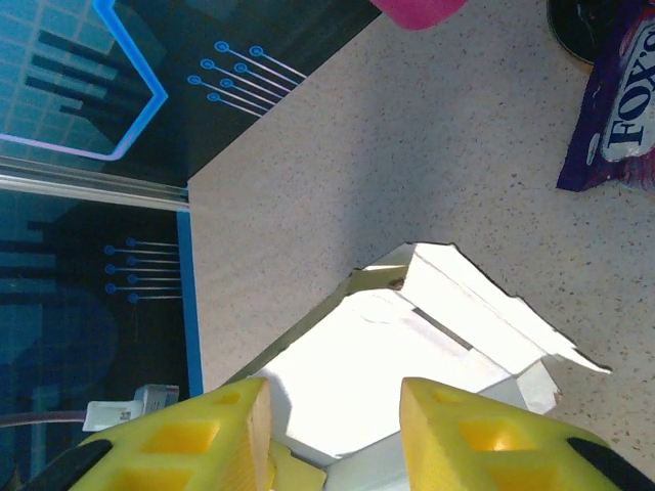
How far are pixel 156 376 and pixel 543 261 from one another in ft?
2.25

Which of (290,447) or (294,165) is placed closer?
(290,447)

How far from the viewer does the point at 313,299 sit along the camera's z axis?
1.727ft

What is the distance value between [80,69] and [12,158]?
0.877 ft

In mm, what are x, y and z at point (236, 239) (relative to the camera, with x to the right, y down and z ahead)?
(-153, -16, 669)

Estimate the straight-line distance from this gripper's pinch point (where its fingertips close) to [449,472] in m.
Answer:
0.04

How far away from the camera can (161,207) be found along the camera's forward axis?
827 millimetres

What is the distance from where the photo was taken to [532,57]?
0.35 metres

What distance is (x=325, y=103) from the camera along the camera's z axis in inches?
21.03

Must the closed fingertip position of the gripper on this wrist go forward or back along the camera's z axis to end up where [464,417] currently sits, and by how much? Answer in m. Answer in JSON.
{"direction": "back", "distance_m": 0.023}

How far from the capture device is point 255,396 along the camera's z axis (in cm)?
7.9

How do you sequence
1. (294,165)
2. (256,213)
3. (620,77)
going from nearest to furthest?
1. (620,77)
2. (294,165)
3. (256,213)

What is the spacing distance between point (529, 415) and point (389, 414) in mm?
242

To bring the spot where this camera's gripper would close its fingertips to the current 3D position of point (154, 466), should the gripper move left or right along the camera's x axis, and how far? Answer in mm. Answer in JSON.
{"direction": "left", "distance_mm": 27}

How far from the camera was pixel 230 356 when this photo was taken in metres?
0.66

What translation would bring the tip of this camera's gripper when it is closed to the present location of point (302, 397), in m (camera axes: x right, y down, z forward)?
(-0.020, 0.068, 0.184)

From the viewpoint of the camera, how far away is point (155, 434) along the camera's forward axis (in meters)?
0.07

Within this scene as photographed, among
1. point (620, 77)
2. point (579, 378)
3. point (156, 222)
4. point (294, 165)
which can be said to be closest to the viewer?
point (620, 77)

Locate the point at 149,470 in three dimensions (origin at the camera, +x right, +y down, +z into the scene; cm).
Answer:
(-2.6, 3.2, 5.8)

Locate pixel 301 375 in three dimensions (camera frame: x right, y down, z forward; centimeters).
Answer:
(-1.8, 8.2, 25.9)

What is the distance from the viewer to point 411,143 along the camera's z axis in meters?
0.43

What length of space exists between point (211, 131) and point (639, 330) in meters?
0.62

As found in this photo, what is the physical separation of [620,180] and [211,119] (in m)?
0.55

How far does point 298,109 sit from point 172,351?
0.52m

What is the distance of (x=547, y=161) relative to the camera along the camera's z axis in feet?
1.10

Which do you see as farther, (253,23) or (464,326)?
(253,23)

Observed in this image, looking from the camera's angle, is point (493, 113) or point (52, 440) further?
point (52, 440)
